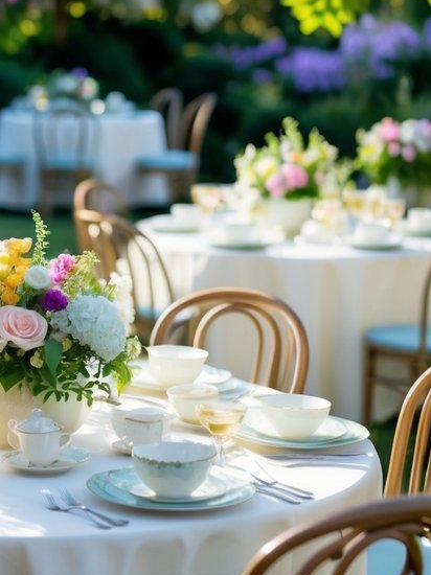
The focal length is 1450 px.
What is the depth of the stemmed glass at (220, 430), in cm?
285.4
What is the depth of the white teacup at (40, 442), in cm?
288.9
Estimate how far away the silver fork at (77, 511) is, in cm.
266.6
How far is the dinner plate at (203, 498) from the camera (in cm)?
268.2
